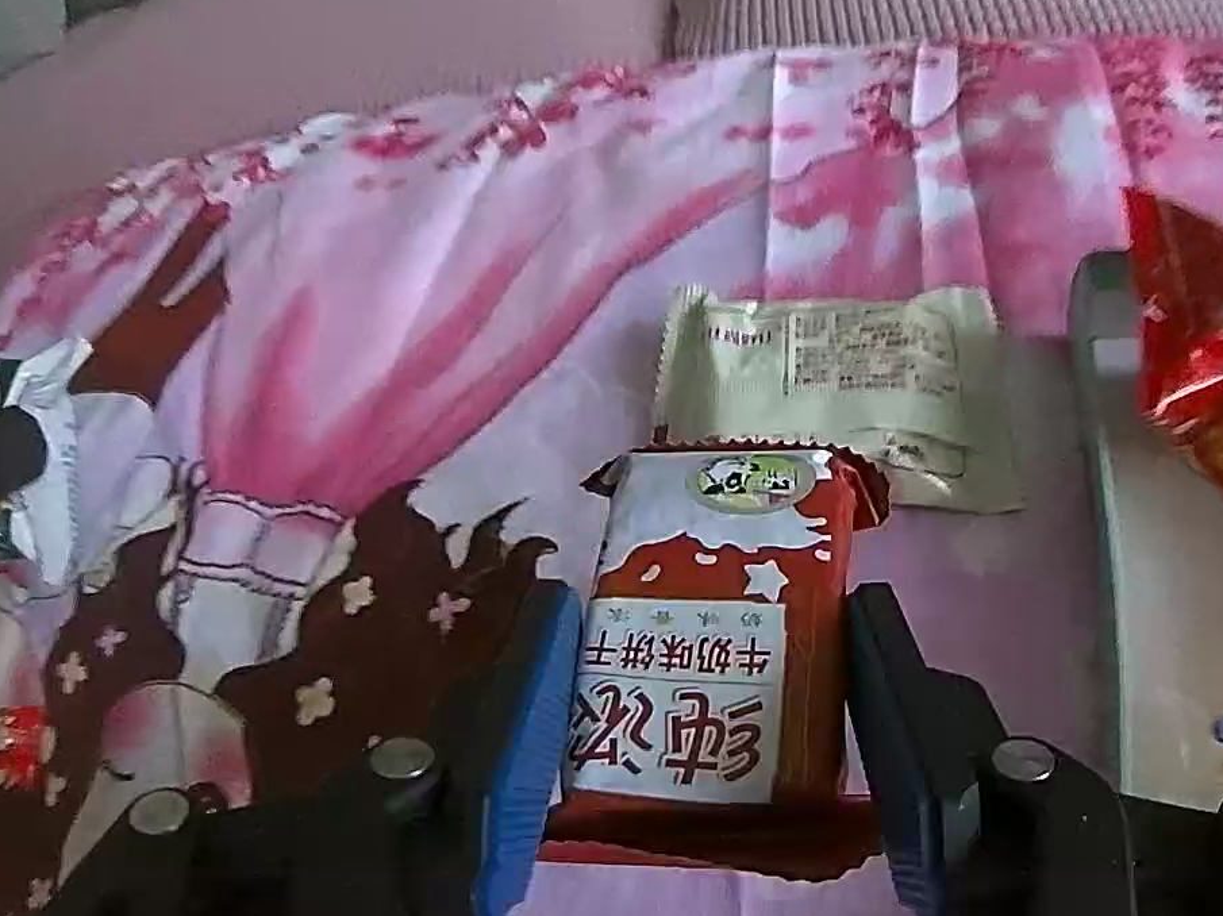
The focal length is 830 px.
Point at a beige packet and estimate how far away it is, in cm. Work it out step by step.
Location: (835, 361)
Edges: (654, 400), (1012, 400)
Size in the image = 1012 - 654 = 358 px
Actual size ~ 9.0 cm
Distance = focal length * actual size / size in the image = 830 * 9.0 / 358 = 20.9 cm
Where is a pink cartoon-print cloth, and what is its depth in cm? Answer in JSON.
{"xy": [445, 295], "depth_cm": 26.3}
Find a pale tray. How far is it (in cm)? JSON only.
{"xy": [1107, 511], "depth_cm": 14.5}
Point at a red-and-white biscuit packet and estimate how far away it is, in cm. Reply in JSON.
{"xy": [715, 631], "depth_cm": 11.8}
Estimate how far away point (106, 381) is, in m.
0.269
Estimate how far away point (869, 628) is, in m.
0.105
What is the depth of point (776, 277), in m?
0.237
